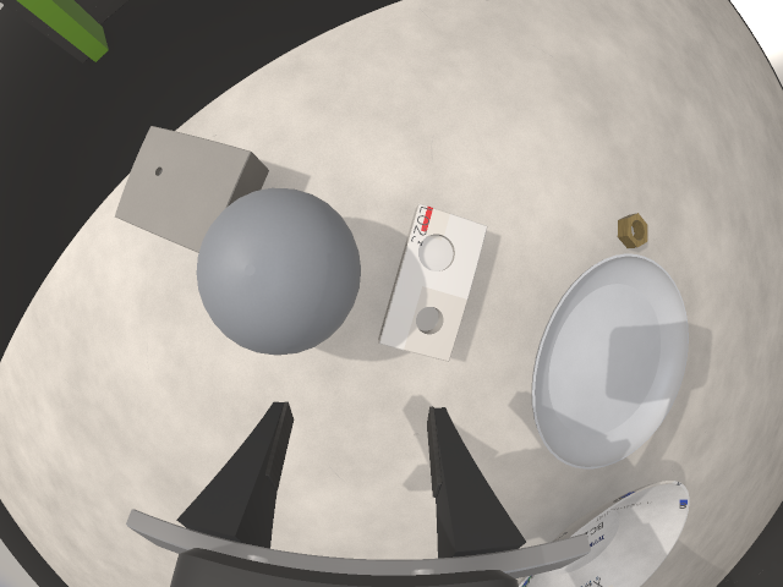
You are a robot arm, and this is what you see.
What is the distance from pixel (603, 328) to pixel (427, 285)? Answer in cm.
12
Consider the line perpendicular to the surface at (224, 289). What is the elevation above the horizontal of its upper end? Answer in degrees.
68
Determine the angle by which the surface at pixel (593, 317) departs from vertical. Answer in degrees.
90
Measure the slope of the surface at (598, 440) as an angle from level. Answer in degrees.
26
